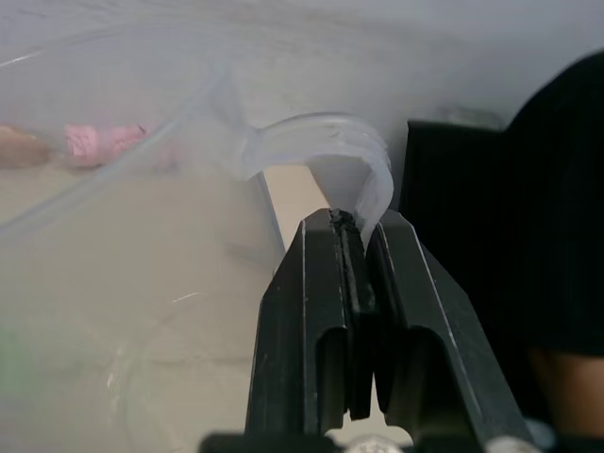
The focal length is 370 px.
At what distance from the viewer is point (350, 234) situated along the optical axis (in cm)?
7.5

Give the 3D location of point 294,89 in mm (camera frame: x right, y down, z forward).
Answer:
(-13, -211, 579)

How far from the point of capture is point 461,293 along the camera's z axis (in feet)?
0.204

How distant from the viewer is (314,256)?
6.6 cm

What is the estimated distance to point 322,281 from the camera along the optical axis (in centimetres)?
6.2

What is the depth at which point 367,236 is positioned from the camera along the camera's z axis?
7.6 centimetres

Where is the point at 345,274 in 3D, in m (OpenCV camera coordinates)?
(0.008, 0.009, 0.066)

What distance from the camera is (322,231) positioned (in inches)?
2.85

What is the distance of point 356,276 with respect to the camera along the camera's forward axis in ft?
0.215

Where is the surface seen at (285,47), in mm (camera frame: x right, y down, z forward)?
(-27, -265, 554)

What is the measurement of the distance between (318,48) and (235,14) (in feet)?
0.446

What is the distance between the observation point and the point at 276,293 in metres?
0.063

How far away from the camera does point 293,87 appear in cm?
57.8
